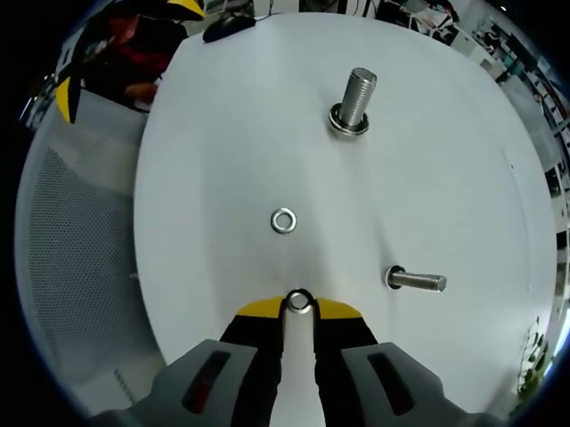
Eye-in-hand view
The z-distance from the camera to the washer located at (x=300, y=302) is 12.5 cm.
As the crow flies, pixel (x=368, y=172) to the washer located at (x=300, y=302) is 11.7 cm.
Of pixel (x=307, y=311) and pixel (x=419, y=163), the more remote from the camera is pixel (x=419, y=163).
